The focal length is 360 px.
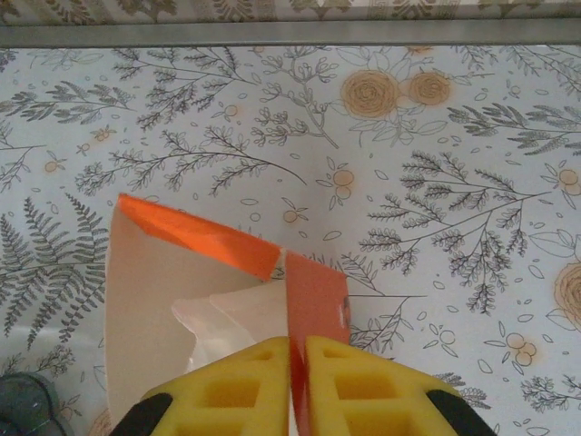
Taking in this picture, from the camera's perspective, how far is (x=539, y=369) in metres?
0.193

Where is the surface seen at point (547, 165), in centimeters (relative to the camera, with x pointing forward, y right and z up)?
(22.3, 16.2, 3.3)

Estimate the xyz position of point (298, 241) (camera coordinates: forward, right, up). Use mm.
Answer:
(224, 3, -15)

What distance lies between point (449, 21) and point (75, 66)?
291 mm

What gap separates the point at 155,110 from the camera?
258 millimetres

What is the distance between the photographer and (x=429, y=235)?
21.8 cm

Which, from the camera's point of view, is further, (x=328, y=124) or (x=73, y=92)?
(x=73, y=92)

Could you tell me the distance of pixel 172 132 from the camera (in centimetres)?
25.2

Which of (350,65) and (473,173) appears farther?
(350,65)

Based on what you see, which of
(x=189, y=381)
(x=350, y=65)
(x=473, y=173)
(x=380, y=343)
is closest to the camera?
(x=189, y=381)

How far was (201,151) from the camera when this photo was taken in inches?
9.69

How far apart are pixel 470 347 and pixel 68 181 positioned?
0.282 meters

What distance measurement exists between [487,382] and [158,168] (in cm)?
24.2

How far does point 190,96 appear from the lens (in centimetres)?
25.9

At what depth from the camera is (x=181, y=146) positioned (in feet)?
0.815

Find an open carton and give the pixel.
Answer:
(146, 300)

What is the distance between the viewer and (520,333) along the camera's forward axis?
19.9 cm

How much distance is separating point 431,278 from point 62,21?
36.4 centimetres
